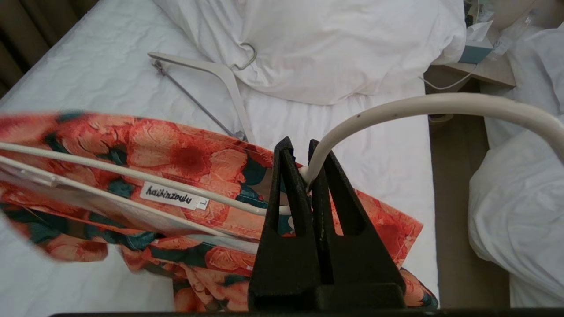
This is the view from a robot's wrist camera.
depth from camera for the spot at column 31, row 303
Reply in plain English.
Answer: Depth: 50.2 cm.
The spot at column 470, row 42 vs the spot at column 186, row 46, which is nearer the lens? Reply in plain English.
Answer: It looks like the spot at column 186, row 46 is nearer.
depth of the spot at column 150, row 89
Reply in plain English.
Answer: Around 80.9 cm.
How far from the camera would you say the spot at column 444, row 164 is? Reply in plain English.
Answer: Looks like 155.4 cm.
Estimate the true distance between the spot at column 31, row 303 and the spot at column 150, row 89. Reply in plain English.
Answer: Straight line: 55.6 cm.
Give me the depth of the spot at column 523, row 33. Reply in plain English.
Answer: Somewhere near 127.5 cm.
